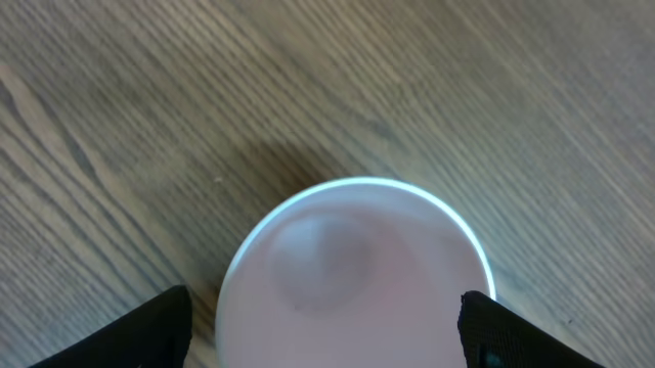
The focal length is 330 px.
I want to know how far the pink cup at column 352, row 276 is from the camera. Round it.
17 cm.
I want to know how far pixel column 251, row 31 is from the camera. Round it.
17 cm.
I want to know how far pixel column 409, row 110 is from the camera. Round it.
18 cm.
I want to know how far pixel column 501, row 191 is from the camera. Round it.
19 cm.
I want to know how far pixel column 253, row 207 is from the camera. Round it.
17 cm.
